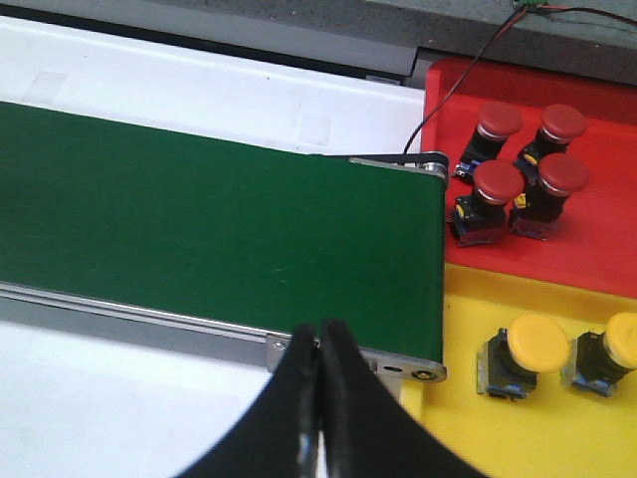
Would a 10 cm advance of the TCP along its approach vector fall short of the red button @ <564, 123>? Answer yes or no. Yes
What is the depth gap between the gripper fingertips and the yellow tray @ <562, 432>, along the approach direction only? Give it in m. About 0.176 m.
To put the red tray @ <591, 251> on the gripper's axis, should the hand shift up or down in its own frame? The gripper should go down.
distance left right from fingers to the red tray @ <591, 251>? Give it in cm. Looks like 23.6 cm to the right.
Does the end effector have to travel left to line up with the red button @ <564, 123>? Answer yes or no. No
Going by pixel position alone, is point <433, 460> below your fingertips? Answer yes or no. Yes.
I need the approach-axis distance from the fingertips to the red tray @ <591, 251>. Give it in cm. The red tray @ <591, 251>: 30.1 cm.
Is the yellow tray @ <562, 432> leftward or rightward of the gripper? For the yellow tray @ <562, 432>, it's right.
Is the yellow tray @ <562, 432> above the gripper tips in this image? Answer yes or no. No.
